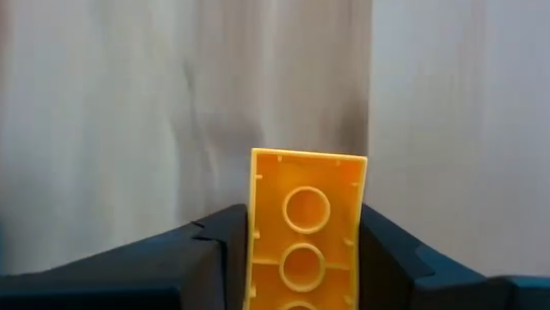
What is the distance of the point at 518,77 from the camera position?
0.136m

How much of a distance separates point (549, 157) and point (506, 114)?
0.075 ft

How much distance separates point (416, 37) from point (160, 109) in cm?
11.7

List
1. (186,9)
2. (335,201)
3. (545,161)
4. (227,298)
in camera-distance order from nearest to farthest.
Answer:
(227,298), (335,201), (545,161), (186,9)

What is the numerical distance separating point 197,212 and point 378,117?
88mm

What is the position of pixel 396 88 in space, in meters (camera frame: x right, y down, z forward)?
(0.051, -0.028, 0.140)

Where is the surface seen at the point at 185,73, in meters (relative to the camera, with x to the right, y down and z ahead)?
(-0.041, -0.037, 0.151)

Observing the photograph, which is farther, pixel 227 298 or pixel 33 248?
pixel 33 248

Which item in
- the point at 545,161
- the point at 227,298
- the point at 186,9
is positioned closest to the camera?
the point at 227,298

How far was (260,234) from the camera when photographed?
0.093m

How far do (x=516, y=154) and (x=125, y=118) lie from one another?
16.8cm

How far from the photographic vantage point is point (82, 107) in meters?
0.154

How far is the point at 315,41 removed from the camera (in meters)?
0.146

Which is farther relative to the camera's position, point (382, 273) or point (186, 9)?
point (186, 9)

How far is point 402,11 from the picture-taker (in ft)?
0.470

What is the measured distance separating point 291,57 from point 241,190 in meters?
0.063

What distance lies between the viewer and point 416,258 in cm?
6.8

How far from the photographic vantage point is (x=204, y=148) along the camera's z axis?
146mm

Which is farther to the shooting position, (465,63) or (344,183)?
(465,63)

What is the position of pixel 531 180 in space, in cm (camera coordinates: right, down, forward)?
(10.1, 1.0, 13.1)

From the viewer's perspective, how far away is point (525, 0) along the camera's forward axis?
0.455 feet

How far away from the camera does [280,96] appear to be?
145 mm
